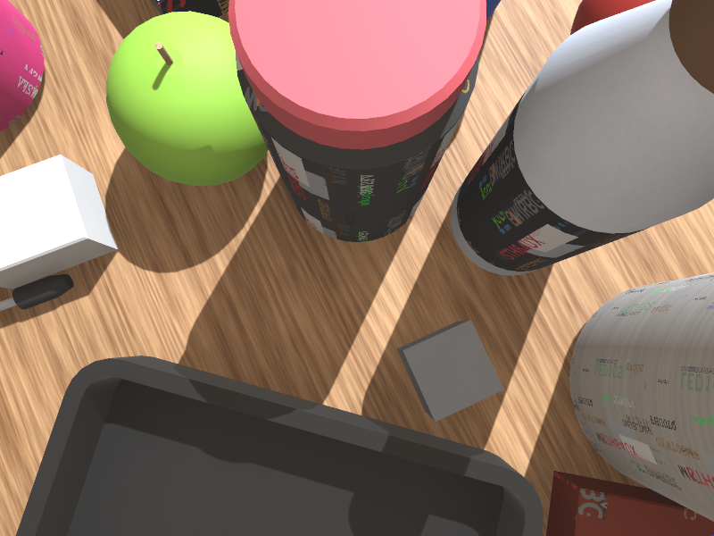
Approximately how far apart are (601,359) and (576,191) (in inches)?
3.93

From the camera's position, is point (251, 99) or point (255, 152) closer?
point (251, 99)

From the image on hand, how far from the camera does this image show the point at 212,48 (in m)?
0.183

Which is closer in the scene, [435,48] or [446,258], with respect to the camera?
[435,48]

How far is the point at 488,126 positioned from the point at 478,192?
76 mm

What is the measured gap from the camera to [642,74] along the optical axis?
0.100 m

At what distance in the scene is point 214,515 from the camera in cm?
21.6

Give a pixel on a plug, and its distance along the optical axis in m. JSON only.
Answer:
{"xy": [38, 292], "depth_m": 0.222}

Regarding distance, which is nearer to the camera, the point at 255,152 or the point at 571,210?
the point at 571,210

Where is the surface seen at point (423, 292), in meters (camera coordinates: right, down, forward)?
(0.031, 0.011, 0.232)

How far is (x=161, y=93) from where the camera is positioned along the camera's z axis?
179 mm

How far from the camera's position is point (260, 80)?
113mm

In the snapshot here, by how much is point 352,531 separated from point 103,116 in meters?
0.224

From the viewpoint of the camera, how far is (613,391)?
0.183m

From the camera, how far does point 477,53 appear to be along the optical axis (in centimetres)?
11.5

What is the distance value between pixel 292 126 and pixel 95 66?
0.182 metres

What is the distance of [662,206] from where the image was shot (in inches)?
4.67

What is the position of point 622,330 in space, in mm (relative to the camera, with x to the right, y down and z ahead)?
(100, 23, 189)
